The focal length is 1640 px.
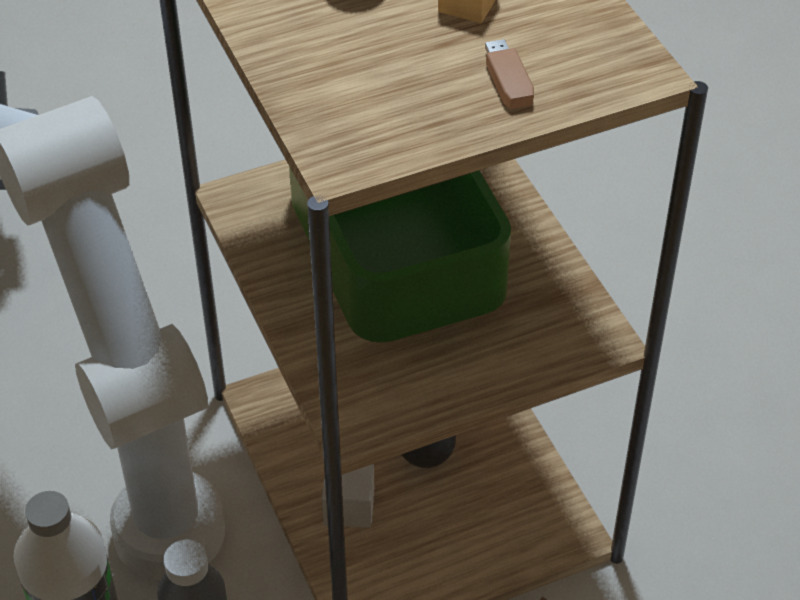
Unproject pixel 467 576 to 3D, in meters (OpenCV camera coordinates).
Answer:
(0.053, 0.217, 1.293)

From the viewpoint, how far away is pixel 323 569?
1297 millimetres

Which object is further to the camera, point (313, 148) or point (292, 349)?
point (292, 349)

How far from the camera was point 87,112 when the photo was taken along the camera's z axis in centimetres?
112.0

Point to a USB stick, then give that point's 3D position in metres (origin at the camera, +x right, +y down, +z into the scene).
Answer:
(509, 75), at (0.063, -0.129, 0.941)

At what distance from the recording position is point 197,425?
55.45 inches

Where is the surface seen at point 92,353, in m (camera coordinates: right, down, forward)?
(-0.218, 0.038, 1.166)

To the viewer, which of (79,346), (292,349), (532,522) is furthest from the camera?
(79,346)

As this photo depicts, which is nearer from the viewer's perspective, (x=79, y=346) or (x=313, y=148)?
(x=313, y=148)

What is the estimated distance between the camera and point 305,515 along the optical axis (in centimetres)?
133.2

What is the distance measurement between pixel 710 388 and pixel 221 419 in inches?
16.76

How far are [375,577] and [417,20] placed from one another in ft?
1.613

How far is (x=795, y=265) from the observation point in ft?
5.024

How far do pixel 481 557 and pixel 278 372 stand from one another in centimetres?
25.5

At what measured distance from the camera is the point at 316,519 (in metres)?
1.329

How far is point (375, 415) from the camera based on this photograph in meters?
1.095

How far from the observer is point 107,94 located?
5.557 ft

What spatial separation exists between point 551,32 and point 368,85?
11.9cm
